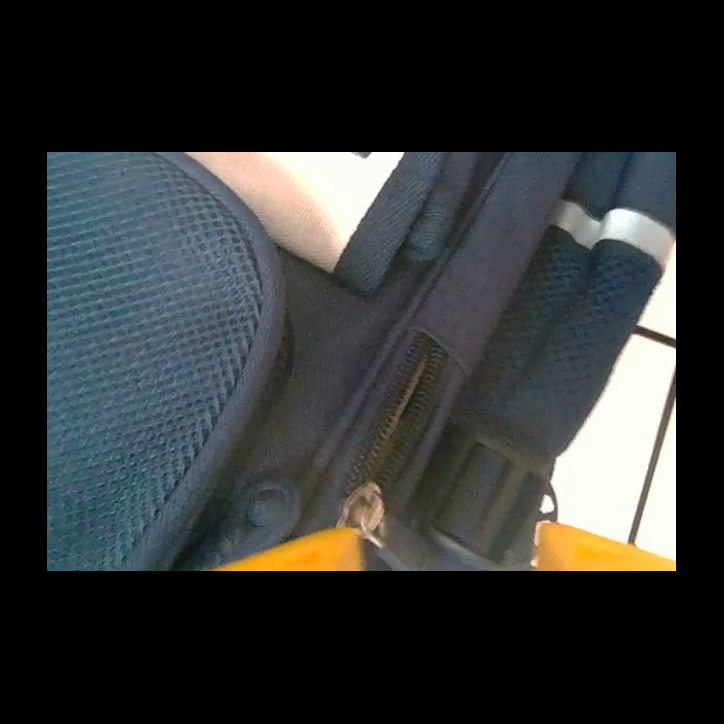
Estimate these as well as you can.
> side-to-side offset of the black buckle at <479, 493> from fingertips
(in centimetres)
0.9cm to the right.
